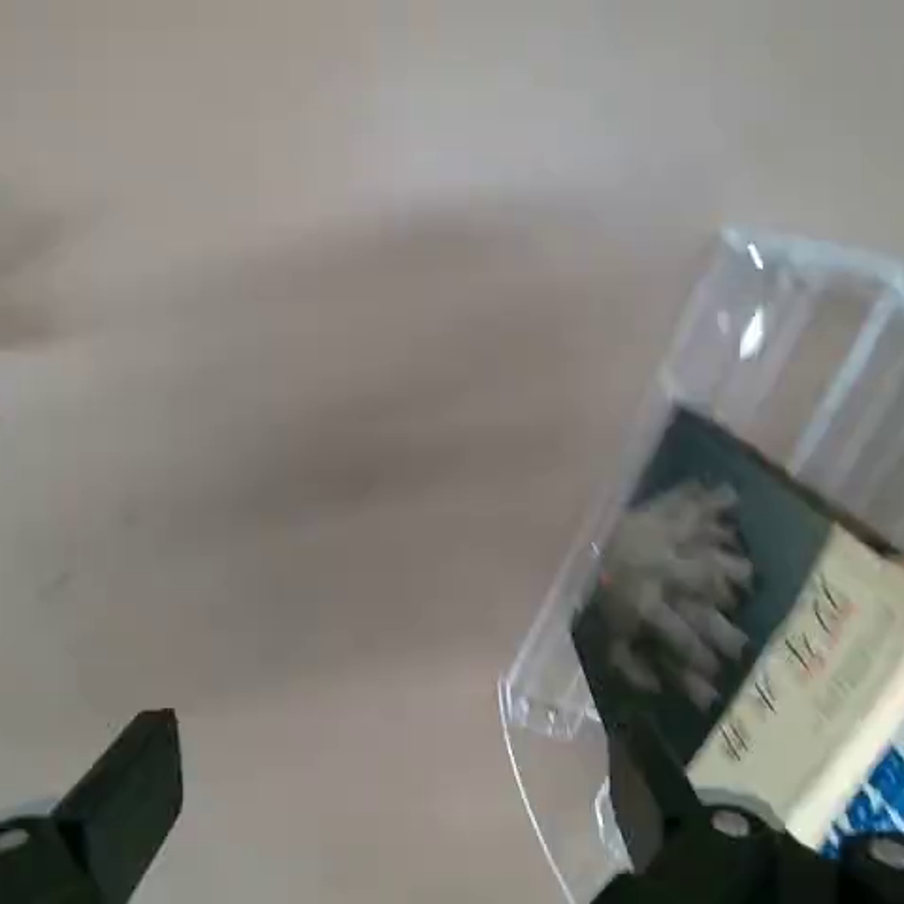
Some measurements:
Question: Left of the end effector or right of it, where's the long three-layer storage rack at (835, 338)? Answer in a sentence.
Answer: With respect to the fingers, the long three-layer storage rack at (835, 338) is located on the right.

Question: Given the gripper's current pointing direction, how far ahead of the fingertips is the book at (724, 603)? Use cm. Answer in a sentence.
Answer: The gripper's remaining advance to be level with the book at (724, 603) is 16.3 centimeters.

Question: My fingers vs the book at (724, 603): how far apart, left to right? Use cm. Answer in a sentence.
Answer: To line the gripper up with the book at (724, 603), it needs to move 13.3 centimeters right.

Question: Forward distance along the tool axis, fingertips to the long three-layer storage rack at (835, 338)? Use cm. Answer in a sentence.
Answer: Looking down the gripper's axis, the fingertips are behind the long three-layer storage rack at (835, 338) by 25.9 centimeters.

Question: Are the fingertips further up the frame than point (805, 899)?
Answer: Yes.

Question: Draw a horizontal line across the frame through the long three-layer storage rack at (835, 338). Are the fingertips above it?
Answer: No.

